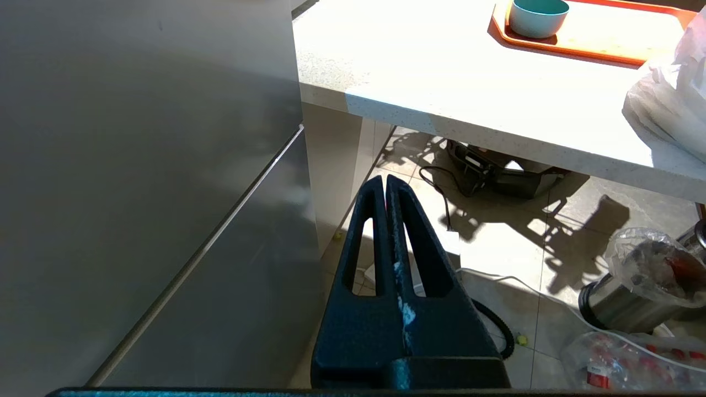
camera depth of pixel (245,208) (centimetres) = 47.0
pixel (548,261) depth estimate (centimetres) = 138.4
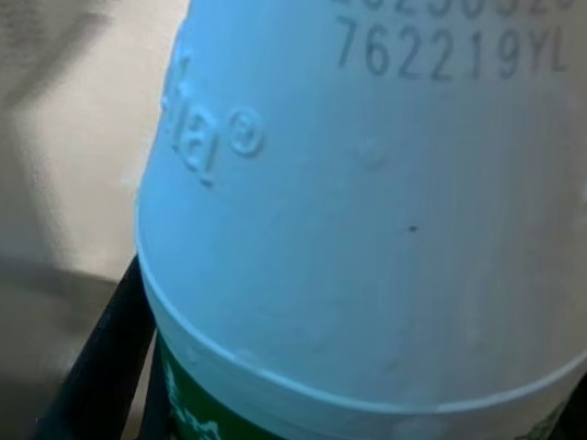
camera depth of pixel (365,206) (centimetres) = 6.1
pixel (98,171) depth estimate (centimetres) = 65.5
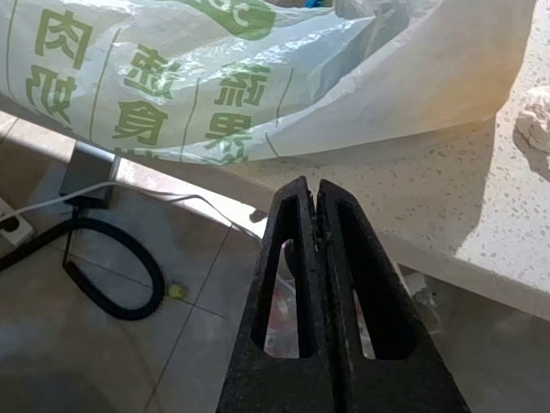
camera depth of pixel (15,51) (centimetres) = 25.2
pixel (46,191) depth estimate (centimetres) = 120.8
